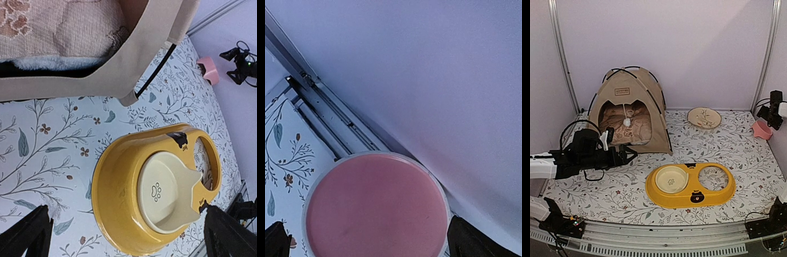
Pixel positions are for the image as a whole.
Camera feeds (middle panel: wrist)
1. Distance from the jaw tips to the pink bowl @ (x=376, y=212) along the approach axis? Reply in plain English.
4.4 cm.
